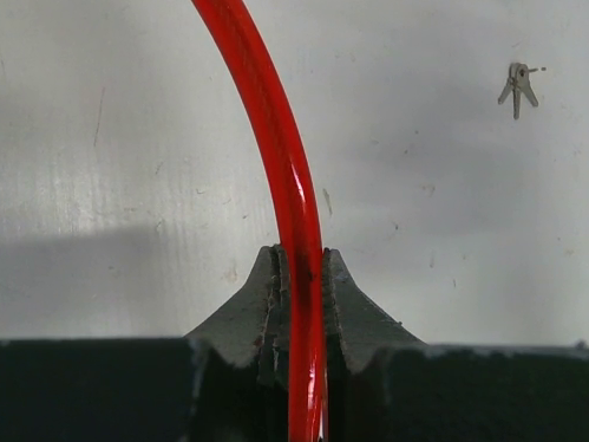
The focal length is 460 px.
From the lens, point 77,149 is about 18 centimetres away.
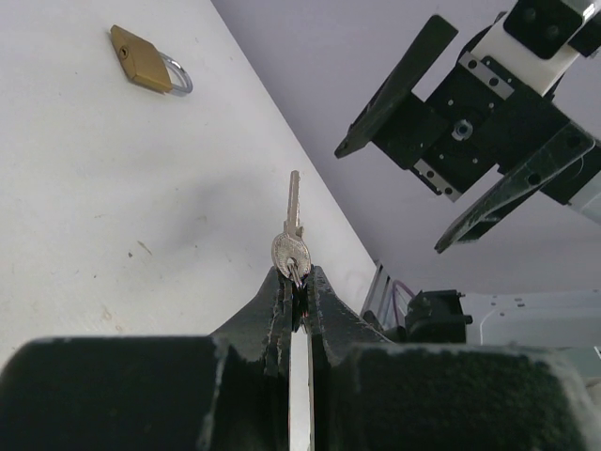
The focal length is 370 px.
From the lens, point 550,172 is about 24 centimetres away.
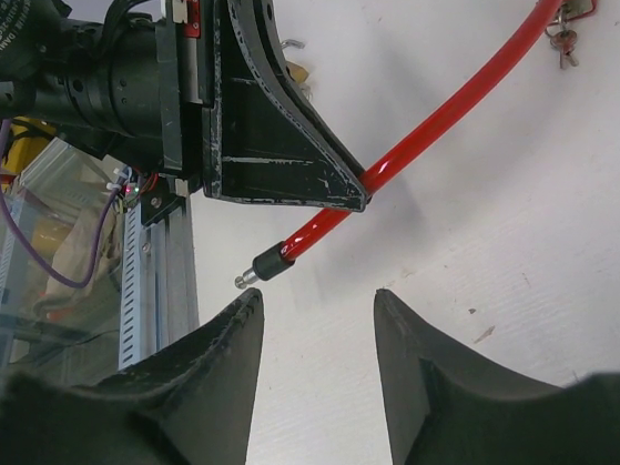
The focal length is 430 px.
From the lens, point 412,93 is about 36 centimetres away.
